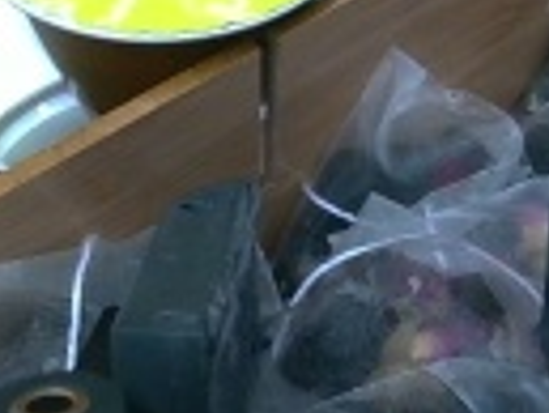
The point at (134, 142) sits 11.8 cm from the camera.
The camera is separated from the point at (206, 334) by 6.8 cm.
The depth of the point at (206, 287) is 7.3 cm.
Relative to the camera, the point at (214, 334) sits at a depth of 6.9 cm.
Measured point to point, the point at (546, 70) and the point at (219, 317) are 13.4 cm apart.
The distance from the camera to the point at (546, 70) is 18.5 cm.
